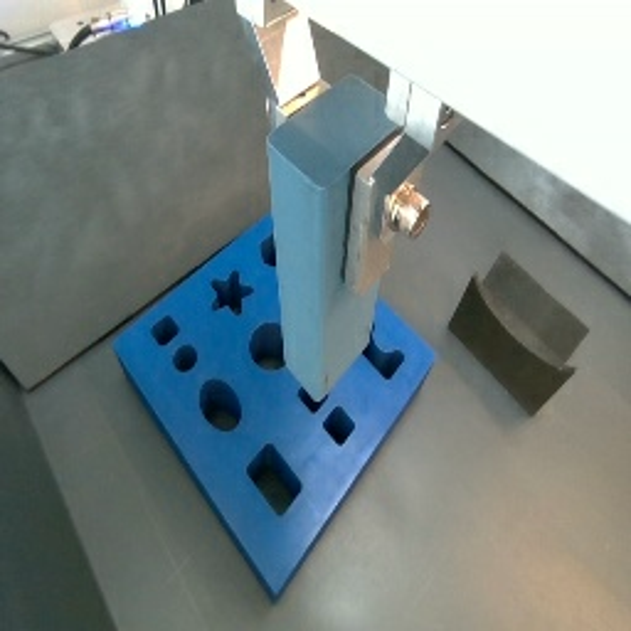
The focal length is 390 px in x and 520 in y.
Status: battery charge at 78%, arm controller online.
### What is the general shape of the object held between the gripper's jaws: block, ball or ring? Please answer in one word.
Block

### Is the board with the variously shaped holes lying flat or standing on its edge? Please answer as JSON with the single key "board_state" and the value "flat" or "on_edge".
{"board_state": "flat"}

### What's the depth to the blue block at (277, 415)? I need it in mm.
About 350 mm.

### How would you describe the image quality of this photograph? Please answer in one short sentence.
The image is adequately lit but slightly soft and low in resolution.

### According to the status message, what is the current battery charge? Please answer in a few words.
78% battery charge

